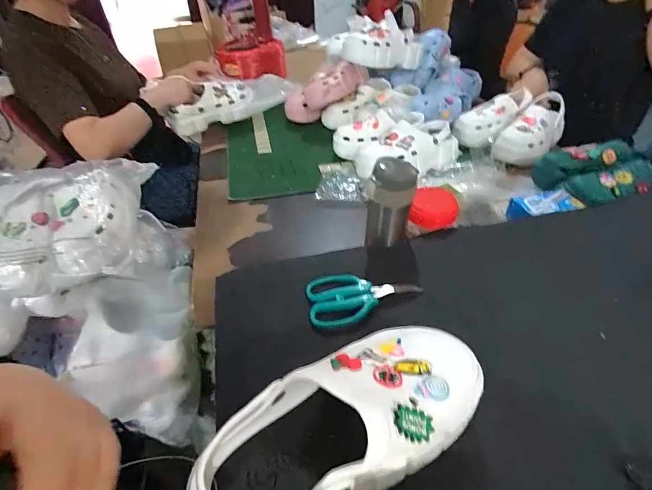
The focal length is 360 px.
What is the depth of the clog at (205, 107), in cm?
110.5
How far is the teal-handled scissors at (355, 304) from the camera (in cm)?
47.1
